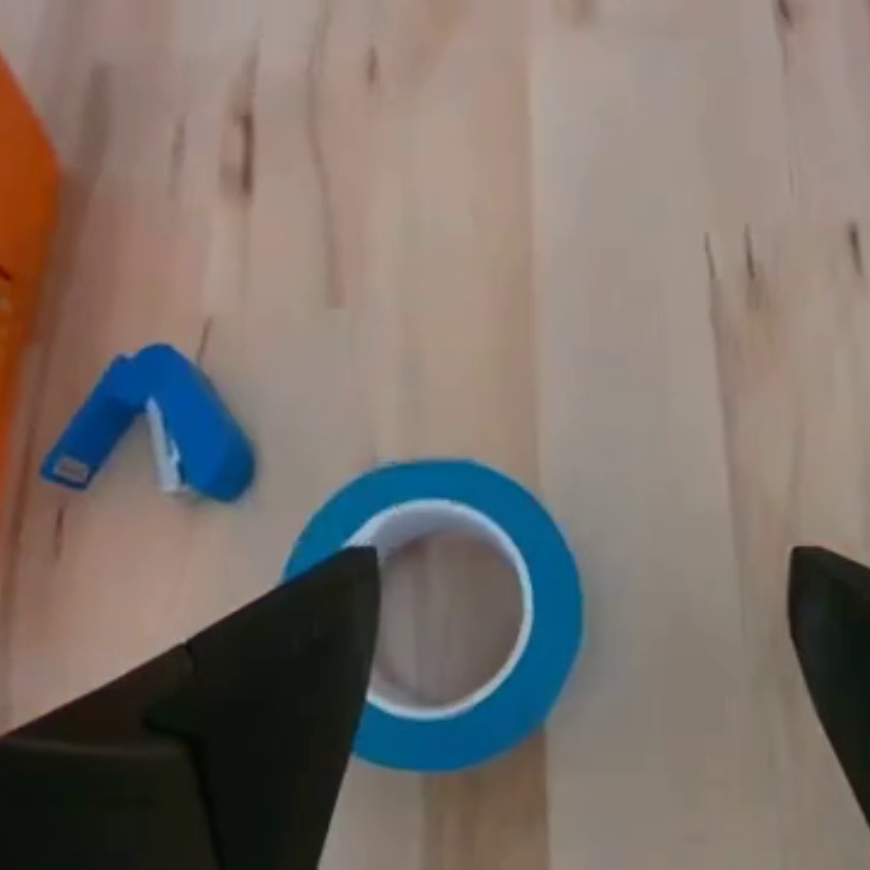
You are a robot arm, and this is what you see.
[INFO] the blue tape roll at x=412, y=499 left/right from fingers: 1.3 inches to the left
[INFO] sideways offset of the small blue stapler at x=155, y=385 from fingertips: 3.7 inches to the left
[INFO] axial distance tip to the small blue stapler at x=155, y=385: 3.1 inches
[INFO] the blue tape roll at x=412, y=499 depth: 6.3 inches
